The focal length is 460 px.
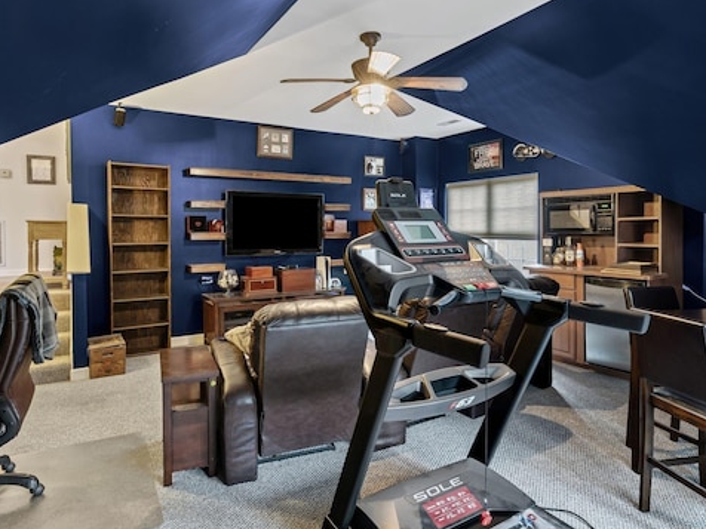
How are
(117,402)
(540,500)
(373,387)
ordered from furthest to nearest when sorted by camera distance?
(117,402) > (540,500) > (373,387)

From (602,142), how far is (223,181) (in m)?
4.15

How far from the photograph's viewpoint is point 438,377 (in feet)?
6.04

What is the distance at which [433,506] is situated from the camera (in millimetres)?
1768

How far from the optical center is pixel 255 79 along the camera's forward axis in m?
4.11

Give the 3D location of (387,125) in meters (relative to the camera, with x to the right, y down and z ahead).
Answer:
(0.46, -1.83, 5.97)

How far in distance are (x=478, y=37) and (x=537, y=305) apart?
243 centimetres

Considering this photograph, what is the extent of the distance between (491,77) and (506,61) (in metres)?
0.28

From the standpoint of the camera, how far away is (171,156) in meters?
5.25

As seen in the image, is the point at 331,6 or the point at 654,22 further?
the point at 331,6

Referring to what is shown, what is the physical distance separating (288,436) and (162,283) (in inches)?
132

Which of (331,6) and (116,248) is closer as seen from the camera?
(331,6)

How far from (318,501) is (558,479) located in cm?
131

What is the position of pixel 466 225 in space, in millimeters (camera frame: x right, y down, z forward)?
(1648, -564, 6669)

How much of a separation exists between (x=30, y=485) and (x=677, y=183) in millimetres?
4027

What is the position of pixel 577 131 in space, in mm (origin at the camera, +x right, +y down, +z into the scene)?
(1548, -921, 3150)

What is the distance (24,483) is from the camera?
2.36 meters

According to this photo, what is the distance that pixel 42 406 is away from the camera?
143 inches

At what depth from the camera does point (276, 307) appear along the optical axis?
2404 mm

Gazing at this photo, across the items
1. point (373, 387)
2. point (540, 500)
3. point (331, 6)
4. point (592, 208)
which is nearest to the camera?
point (373, 387)

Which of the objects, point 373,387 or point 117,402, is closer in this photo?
point 373,387

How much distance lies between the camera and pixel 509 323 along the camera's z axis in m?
3.48

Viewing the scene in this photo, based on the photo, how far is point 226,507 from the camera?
230 centimetres
